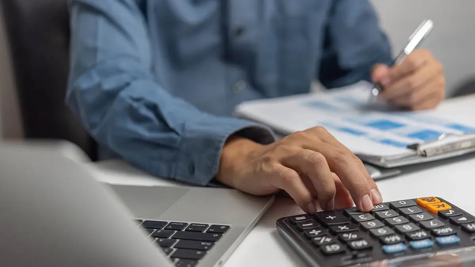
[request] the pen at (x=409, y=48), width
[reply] I'd put it at 0.9 cm.
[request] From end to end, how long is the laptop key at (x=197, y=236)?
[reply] Around 3.5 cm long.
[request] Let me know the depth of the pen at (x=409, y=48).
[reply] Roughly 82.2 cm.
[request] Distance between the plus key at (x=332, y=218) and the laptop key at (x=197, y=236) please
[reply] I get 9.9 cm.
